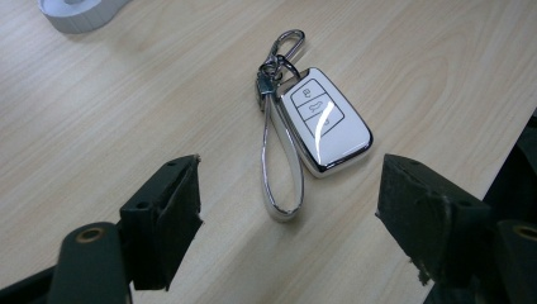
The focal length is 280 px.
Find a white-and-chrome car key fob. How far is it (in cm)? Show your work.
Pixel: (331, 133)
Endpoints: (292, 135), (351, 105)
Size in pixels = √((351 - 292)² + (135 - 105)²) = 66 px
Physical size ≈ 3.8 cm
Distance = focal length · physical size / size in pixels = 280 · 3.8 / 66 = 16.1 cm
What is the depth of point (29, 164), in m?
0.172
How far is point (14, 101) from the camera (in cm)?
19.5
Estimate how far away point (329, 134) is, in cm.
15.1
